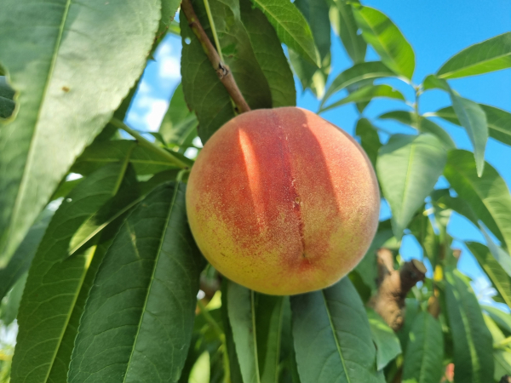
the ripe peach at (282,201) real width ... 0.074 metres
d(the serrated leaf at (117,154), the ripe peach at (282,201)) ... 0.109 metres
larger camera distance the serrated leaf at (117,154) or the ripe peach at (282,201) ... The serrated leaf
